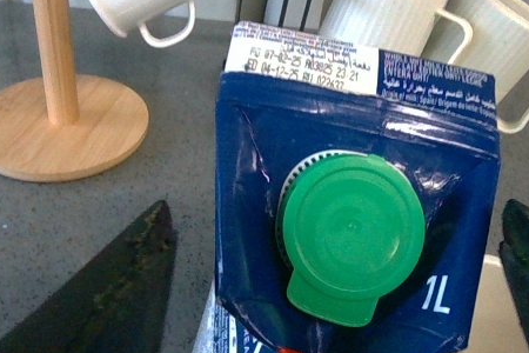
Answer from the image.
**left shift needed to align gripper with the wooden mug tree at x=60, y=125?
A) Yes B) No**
A

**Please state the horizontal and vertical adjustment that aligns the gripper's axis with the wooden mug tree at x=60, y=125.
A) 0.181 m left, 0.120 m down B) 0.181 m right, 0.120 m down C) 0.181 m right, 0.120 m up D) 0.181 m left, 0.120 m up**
A

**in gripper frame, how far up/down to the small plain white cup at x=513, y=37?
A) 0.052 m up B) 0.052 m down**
B

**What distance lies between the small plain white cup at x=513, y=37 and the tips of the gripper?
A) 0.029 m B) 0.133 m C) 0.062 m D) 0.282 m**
D

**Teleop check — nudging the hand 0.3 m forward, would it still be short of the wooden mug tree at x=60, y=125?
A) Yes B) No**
B

